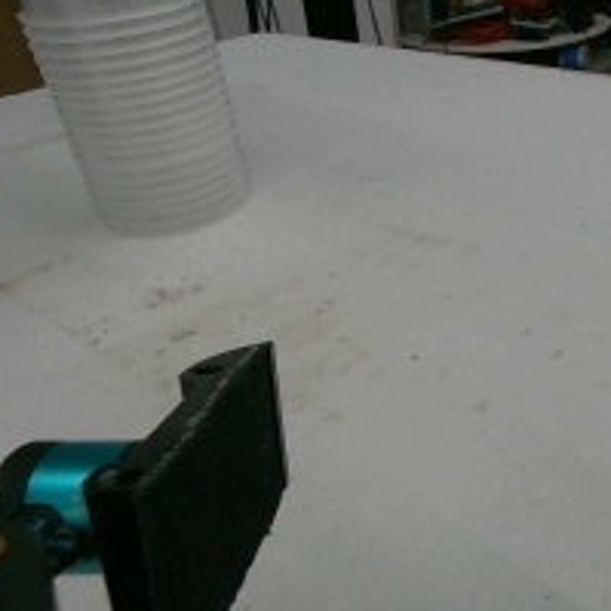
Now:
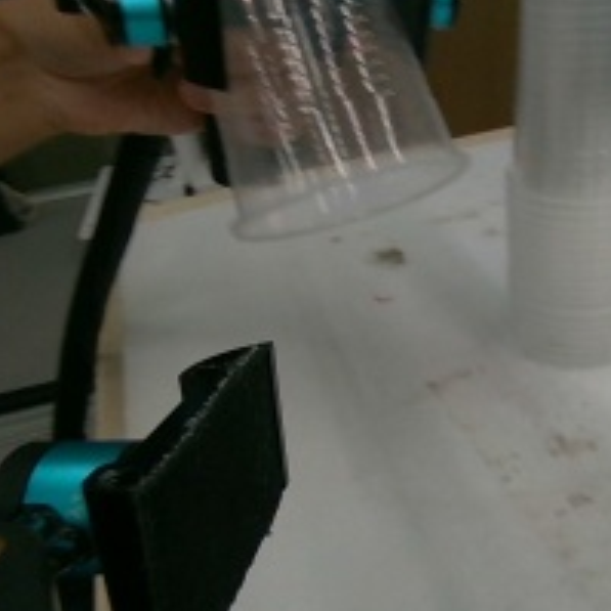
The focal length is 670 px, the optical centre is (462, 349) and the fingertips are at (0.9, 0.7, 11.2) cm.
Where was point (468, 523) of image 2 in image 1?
[47, 390]
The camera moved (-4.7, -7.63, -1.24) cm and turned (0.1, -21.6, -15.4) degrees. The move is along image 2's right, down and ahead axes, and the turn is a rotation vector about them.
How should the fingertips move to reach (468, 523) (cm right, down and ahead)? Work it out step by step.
In image 1: (47, 390)
Lens distortion: small
Corrected for the turn = (47, 390) rotated by (-0.1, 21.6, 15.4) degrees = (342, 320)
Shift in y = 320 − 523 = -203 px
Pixels from centre = 320 − 349 = -29 px
Depth = (focal length × move down − pixels from centre × move ahead) ÷ shift = (670 × (-7.63) − (-29) × (-1.24)) ÷ (-203) = (-5112.1 − 35.96) ÷ (-203) = -5148.06 ÷ (-203) = 25.4 cm
Right of the camera = (x − centre x) × depth ÷ focal length = (468 − 462) × 25.4 ÷ 670 = 0.2 cm
Down from the camera = (y − centre y) × depth ÷ focal length = (523 − 349) × 25.4 ÷ 670 = 6.6 cm
From the fingertips = (right, down, depth) − fingertips = (0.2, 6.6, 25.4) − (0.9, 0.7, 11.2) = (-0.7, 5.9, 14.2) cm
If I closed now, would that point be between the fingertips? no
